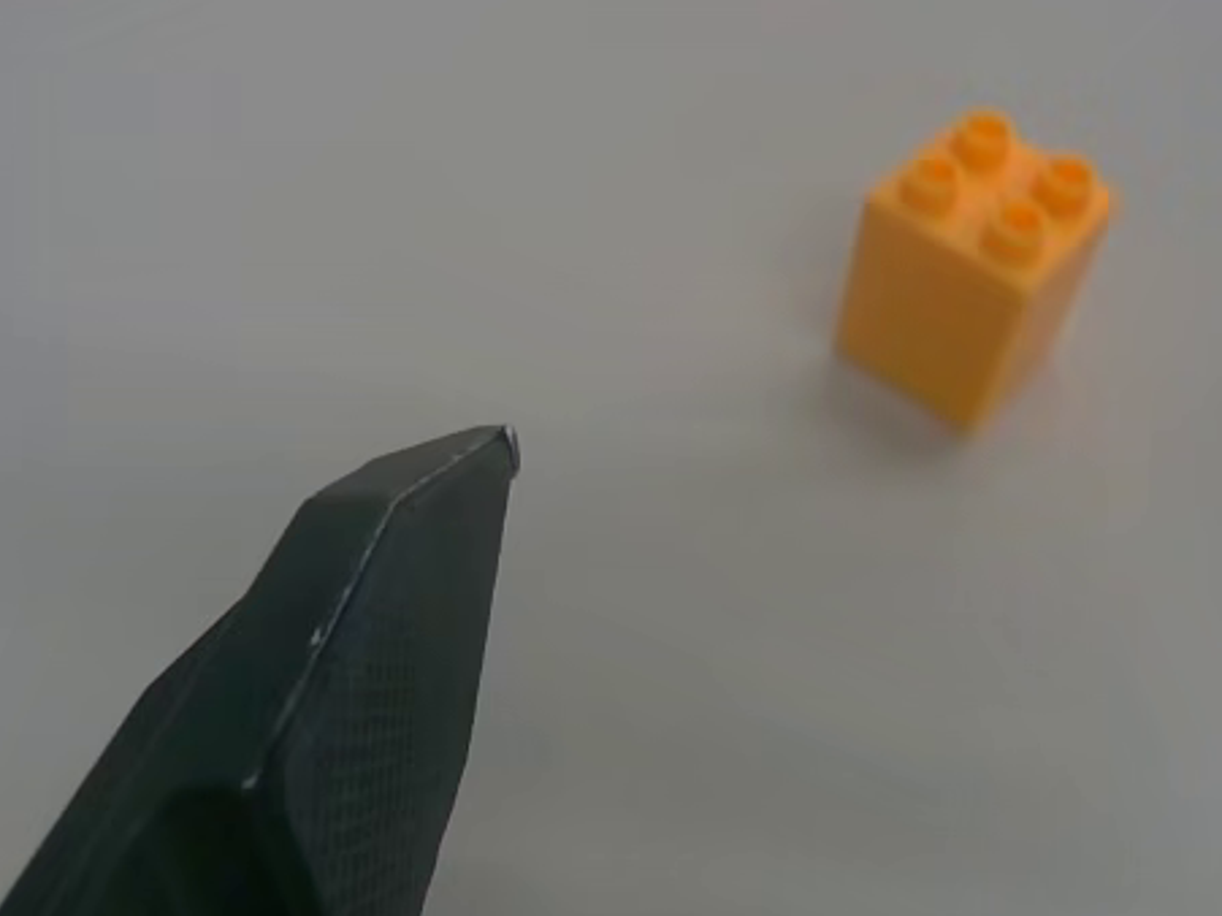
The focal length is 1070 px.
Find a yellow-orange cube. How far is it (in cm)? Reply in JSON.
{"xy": [982, 239], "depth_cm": 15.9}
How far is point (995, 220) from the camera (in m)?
0.16
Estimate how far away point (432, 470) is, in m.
0.08
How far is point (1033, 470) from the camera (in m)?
0.18
